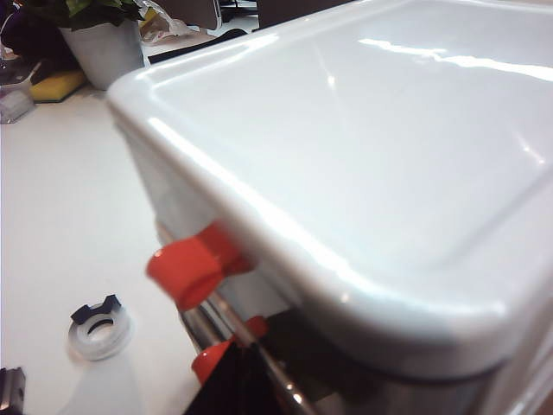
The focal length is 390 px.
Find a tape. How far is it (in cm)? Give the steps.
Location: (100, 332)
Edges: (87, 305), (109, 357)
Size in the image = sqrt((109 - 87)**2 + (357 - 305)**2) = 56 px
Real size ~ 5.2 cm
Distance = focal length * real size / size in the image = 390 * 5.2 / 56 = 36.2 cm
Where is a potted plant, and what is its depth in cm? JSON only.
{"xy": [104, 47], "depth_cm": 78.4}
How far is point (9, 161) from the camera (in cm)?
63.8
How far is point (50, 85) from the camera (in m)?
0.828
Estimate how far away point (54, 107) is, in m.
0.809
